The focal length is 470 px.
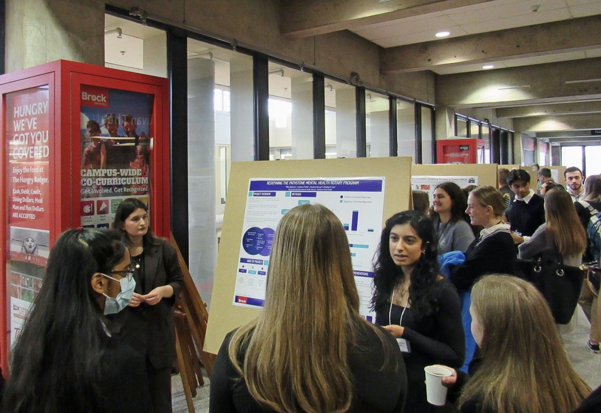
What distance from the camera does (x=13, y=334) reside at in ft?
9.32

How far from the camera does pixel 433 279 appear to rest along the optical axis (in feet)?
6.05

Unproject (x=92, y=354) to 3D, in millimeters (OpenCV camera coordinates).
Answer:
(-528, 375, 1200)

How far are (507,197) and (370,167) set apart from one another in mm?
2566

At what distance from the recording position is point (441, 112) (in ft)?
30.1

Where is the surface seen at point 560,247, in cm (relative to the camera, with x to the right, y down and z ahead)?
(182, 29, 331)

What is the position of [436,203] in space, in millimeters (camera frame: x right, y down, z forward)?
(940, -18, 3270)

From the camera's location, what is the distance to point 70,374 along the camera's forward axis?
3.83ft

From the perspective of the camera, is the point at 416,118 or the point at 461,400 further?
the point at 416,118

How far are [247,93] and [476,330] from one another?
4087 millimetres

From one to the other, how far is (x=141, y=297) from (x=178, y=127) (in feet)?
6.49

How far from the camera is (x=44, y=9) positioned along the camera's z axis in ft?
9.86

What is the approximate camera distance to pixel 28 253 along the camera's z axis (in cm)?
275

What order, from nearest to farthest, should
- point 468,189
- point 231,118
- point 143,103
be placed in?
point 143,103 → point 468,189 → point 231,118

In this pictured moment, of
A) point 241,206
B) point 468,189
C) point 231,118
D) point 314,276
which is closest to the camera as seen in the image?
point 314,276

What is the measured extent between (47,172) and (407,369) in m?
2.11

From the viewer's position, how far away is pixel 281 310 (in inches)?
40.7

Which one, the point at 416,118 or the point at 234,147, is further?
the point at 416,118

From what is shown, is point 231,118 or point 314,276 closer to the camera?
point 314,276

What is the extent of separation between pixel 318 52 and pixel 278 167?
13.2 feet

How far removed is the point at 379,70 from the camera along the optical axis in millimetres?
7188

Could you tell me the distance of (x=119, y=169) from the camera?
2.84 meters

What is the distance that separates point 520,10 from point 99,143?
16.4 feet
